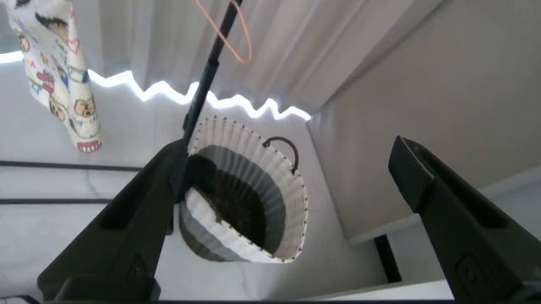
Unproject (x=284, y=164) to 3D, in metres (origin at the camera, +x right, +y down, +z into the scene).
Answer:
(0.053, 0.047, 0.948)

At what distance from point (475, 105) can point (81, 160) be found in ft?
5.045

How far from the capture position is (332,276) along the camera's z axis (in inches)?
51.72

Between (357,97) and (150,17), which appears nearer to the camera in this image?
(150,17)

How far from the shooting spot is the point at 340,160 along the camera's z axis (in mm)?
1524

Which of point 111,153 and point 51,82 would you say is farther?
point 111,153

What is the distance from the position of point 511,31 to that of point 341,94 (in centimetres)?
76.6

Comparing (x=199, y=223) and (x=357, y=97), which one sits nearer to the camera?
(x=199, y=223)

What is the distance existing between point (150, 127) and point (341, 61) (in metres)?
0.969

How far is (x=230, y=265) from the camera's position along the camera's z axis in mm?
1123

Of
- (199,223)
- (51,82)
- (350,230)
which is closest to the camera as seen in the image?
(51,82)

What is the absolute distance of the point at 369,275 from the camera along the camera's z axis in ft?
4.630

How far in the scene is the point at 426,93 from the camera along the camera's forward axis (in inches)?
46.86

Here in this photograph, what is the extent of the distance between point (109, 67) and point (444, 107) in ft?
4.721

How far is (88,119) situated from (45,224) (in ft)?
2.017

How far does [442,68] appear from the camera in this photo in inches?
45.03

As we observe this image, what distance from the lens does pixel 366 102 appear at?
143.4cm

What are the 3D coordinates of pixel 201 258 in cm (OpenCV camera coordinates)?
(-27.0, 43.4, 108.7)

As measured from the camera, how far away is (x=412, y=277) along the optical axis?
133.0 cm

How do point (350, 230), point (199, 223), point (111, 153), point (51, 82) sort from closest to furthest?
point (51, 82), point (199, 223), point (111, 153), point (350, 230)

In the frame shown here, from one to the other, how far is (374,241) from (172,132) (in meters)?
1.224

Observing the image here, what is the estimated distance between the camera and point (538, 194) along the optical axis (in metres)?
0.889

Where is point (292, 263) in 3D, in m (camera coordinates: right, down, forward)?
(0.106, 0.521, 1.250)
